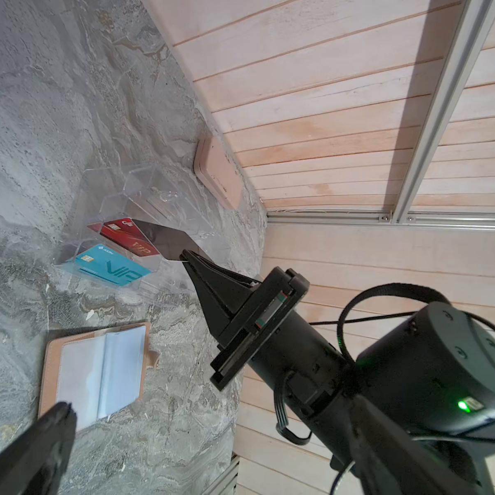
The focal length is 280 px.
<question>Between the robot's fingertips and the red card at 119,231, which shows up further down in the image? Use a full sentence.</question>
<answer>In the image, the robot's fingertips appear further down.</answer>
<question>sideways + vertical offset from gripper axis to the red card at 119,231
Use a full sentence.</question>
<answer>The alignment correction needed for the red card at 119,231 in the gripper's own frame is 9.2 cm to the left and 2.1 cm down.</answer>
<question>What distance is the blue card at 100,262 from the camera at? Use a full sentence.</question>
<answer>The depth of the blue card at 100,262 is 29.0 cm.</answer>
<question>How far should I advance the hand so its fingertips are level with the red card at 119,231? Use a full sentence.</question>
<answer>The approach-axis offset between the TCP and the red card at 119,231 is 20.0 cm.</answer>
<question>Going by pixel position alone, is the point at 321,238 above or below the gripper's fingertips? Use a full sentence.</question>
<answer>The point at 321,238 appears above the gripper's fingertips in the image.</answer>
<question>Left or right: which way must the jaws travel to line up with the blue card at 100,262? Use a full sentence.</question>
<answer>In the photo, the blue card at 100,262 is found to the left of the gripper.</answer>
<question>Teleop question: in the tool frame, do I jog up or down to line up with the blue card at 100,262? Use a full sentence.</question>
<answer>To aim directly at the blue card at 100,262, the end effector must shift, in its own frame, down.</answer>
